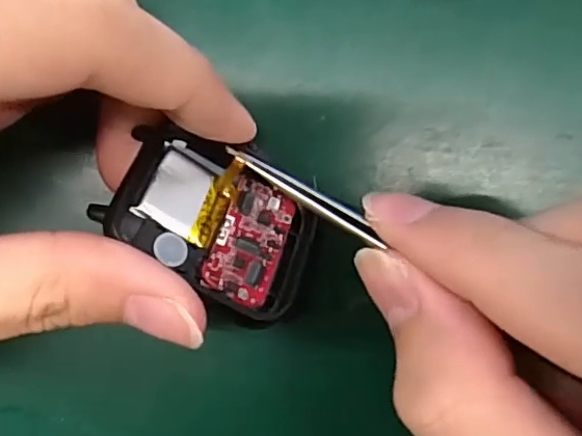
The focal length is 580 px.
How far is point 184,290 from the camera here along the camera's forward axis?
0.109m

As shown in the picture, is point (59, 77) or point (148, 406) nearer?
point (59, 77)

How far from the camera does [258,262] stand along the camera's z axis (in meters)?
0.127

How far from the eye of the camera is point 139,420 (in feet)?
0.472

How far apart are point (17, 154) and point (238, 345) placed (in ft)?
0.257

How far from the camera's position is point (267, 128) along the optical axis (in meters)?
0.143

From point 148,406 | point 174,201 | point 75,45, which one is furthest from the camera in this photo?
point 148,406

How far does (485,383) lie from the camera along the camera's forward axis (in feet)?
0.337

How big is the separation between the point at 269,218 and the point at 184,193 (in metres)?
0.021

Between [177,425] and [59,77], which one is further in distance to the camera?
[177,425]

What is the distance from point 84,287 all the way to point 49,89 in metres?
0.035

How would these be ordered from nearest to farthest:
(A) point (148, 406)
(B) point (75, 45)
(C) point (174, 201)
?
1. (B) point (75, 45)
2. (C) point (174, 201)
3. (A) point (148, 406)

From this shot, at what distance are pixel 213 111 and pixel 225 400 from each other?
0.077m

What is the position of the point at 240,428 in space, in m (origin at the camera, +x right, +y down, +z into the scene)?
(-0.013, 0.055, 0.151)

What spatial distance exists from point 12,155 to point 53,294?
63mm

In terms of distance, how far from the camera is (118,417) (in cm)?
14.3

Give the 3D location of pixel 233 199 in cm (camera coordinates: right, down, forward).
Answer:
(-1.3, -0.4, 13.1)

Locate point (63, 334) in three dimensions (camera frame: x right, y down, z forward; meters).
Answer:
(-0.056, 0.029, 0.138)

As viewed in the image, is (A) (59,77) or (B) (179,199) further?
(B) (179,199)

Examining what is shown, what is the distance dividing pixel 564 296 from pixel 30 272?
0.286 feet

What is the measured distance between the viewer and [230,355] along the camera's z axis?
0.501ft

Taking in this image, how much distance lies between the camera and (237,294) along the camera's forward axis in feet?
0.402

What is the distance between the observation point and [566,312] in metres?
0.093
